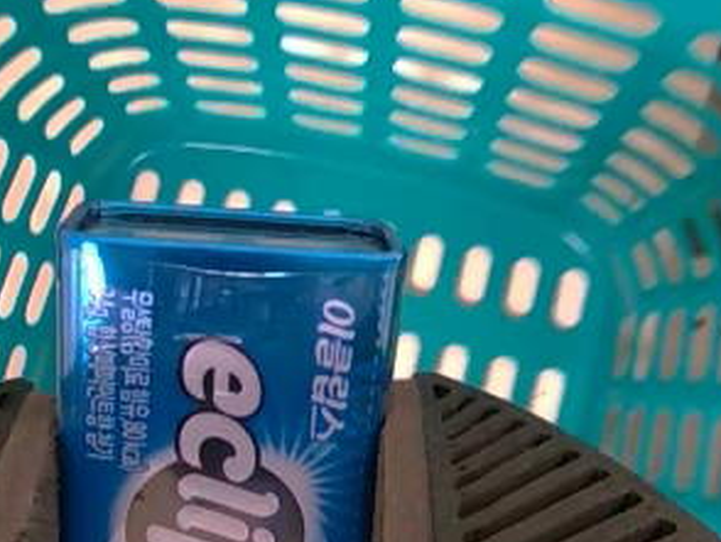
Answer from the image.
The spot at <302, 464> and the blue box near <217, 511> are 1.2cm apart.
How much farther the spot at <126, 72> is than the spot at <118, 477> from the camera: 19.5cm.
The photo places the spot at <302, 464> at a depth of 11.2cm.
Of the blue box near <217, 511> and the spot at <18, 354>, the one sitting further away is the spot at <18, 354>.
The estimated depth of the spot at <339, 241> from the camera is 11.1cm.
